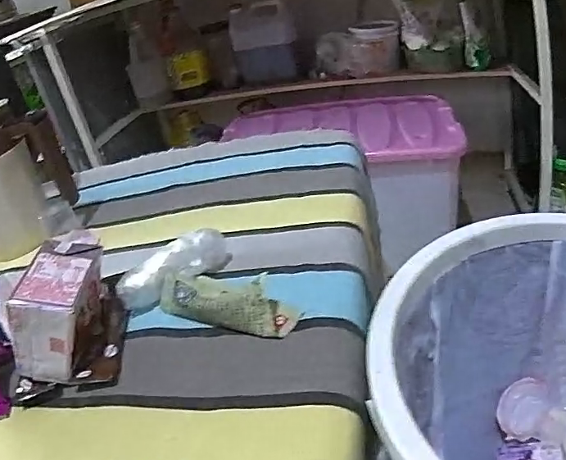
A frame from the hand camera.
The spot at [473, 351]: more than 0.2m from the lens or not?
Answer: Yes
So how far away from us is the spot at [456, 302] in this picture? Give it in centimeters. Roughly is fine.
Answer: 30cm
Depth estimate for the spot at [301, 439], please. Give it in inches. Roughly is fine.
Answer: 8in
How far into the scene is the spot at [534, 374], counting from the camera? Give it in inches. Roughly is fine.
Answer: 13in
